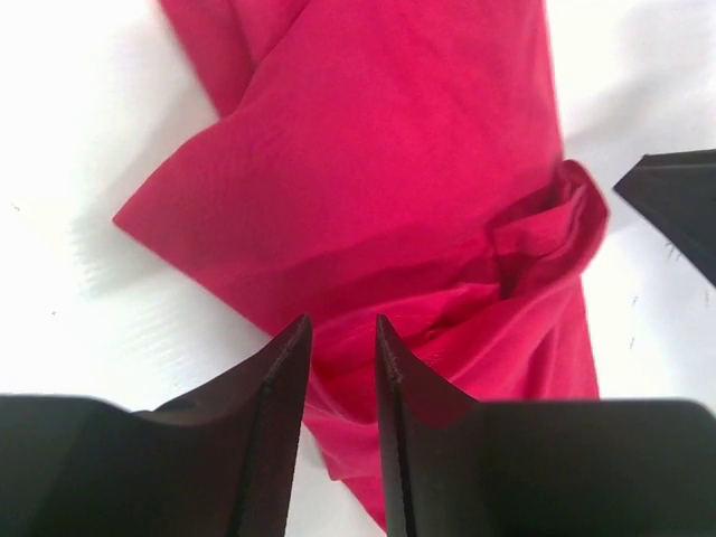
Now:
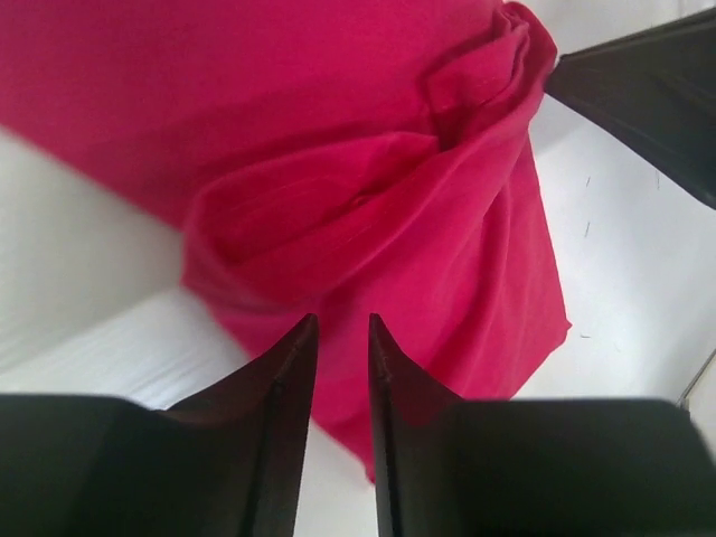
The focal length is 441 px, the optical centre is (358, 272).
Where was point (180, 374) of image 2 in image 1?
hidden
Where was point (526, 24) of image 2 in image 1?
[583, 185]
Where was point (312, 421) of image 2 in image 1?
[365, 505]
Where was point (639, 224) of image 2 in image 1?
[686, 337]
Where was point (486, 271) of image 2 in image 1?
[532, 388]
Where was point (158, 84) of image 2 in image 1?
[289, 238]
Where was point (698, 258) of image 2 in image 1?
out of view
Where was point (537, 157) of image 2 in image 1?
[586, 279]
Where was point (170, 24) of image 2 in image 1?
[304, 196]
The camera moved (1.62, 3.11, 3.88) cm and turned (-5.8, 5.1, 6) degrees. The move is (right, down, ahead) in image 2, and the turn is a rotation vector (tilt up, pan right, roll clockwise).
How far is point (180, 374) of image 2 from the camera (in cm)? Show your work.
Same point in image 1: hidden, so can't triangulate
Depth by eye ≈ 17.0 cm
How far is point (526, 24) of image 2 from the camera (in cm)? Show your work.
Same point in image 1: (583, 185)
Lens distortion: small
Without the rotation = (583, 185) rotated by (5.8, -5.1, -6) degrees = (529, 121)
Disparity in y = 121 - 24 = 97 px
Pixels from centre = 121 - 272 = -151 px
Depth = (focal length × move down - pixels from centre × move ahead) / disparity = (441 × 3.11 - (-151) × 3.88) / 97 = (1371.51 - (-585.88)) / 97 = 1957.39 / 97 = 20.2 cm
